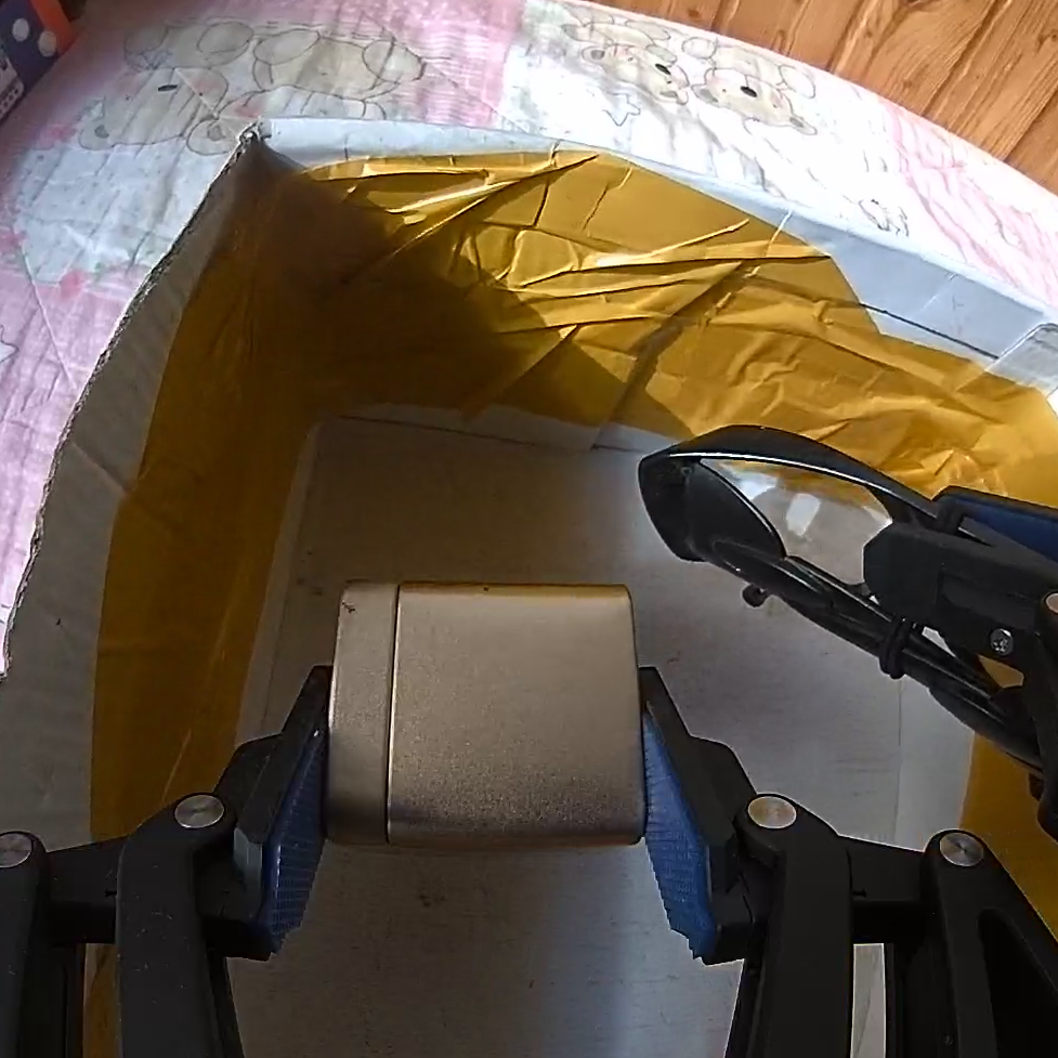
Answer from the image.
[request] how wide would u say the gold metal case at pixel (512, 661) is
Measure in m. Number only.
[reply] 0.049
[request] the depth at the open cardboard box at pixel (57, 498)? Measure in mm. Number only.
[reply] 84
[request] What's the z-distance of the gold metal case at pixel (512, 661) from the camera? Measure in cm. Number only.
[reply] 10.4
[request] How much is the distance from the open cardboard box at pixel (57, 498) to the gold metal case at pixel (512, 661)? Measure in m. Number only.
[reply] 0.074
